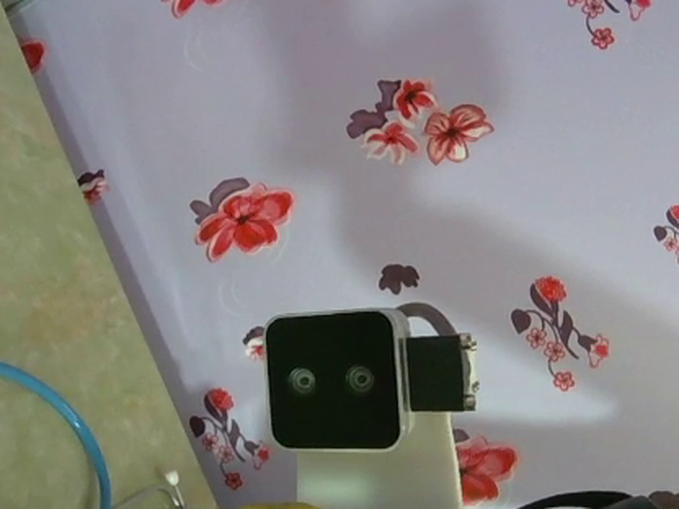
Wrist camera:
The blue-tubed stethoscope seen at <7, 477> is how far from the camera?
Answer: 384 mm.
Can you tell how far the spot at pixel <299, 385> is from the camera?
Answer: 193 mm.
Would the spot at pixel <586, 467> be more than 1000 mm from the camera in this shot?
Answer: No.
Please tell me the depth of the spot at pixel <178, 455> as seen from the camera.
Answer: 610 mm.
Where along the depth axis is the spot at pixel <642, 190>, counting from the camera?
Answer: 670 mm.
